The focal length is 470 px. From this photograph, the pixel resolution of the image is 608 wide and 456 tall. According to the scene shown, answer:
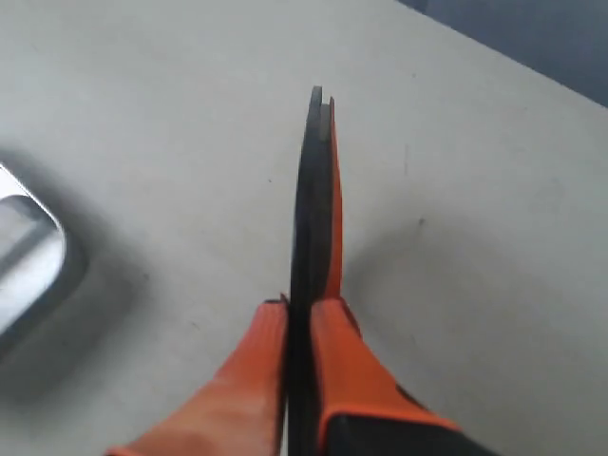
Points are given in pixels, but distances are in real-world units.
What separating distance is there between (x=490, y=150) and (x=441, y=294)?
136 millimetres

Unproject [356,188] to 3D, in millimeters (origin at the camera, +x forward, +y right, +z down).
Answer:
(403, 47, -17)

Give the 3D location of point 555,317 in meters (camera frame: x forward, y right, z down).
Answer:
(0.377, 0.201, 0.087)

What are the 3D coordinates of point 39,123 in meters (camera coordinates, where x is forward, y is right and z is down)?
(0.415, -0.231, -0.074)

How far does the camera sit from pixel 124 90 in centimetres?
42.7

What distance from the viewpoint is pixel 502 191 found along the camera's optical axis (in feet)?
1.325

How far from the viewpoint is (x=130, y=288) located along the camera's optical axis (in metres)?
0.377

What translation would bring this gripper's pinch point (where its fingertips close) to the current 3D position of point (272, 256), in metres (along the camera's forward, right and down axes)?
(0.266, -0.025, 0.009)

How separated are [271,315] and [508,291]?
1.084 ft

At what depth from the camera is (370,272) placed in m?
0.384

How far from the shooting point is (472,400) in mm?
360

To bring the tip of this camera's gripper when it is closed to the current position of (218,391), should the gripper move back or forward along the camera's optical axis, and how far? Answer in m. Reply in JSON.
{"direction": "back", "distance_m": 0.045}

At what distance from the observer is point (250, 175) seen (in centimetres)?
40.5

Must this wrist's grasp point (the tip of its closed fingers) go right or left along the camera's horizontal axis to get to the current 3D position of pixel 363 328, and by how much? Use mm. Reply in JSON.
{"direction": "right", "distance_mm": 49}

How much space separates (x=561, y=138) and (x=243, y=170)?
0.925 ft

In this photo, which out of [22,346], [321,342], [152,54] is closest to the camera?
[321,342]

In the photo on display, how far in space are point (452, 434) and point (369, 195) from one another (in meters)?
0.342

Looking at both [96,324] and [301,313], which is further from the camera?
[96,324]

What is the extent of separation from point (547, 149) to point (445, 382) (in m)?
0.219

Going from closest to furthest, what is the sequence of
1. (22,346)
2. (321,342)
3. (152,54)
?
1. (321,342)
2. (22,346)
3. (152,54)

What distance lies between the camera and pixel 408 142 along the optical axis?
415 millimetres

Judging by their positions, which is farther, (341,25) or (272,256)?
(341,25)

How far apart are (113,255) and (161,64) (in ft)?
0.592

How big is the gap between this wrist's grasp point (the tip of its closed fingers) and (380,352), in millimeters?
268

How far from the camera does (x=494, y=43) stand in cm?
52.0

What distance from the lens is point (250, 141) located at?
1.360ft
